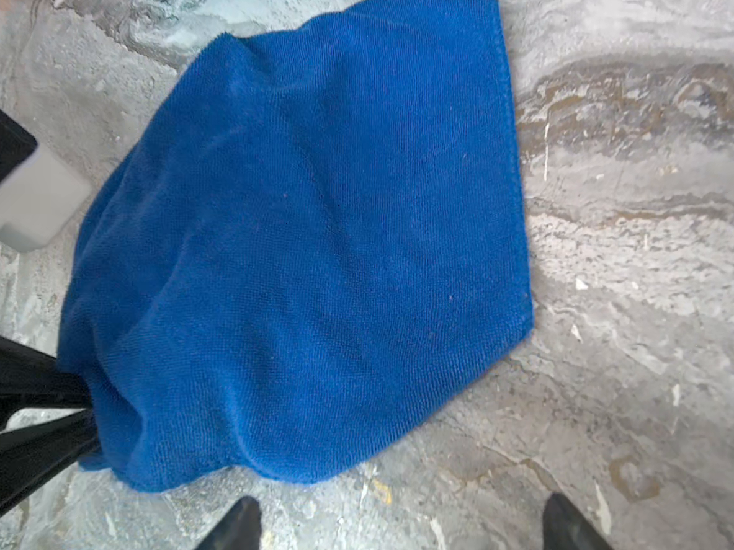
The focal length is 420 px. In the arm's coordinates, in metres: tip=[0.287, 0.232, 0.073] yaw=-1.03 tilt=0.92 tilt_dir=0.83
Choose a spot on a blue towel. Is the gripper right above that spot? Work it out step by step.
Blue towel: pixel (309, 239)
Spot straight below the gripper: (457, 501)
Gap right in the picture: about -0.056 m
Gap up in the picture: about 0.099 m
Picture right, in the arm's axes = (cos(yaw), sin(yaw)) = (cos(-1.03), sin(-1.03)) = (0.515, -0.857)
Picture up, in the arm's axes = (-sin(yaw), cos(yaw)) = (0.857, 0.515)
Move = gap right * picture right + gap up * picture up = -0.056 * (0.515, -0.857) + 0.099 * (0.857, 0.515) = (0.056, 0.099) m
Target = tip + move = (0.287, 0.232) + (0.056, 0.099) = (0.343, 0.331) m
Length of the move = sqrt(0.056^2 + 0.099^2) = 0.114 m
Lined up (within 0.02 m)? 0.114 >= 0.02, so no
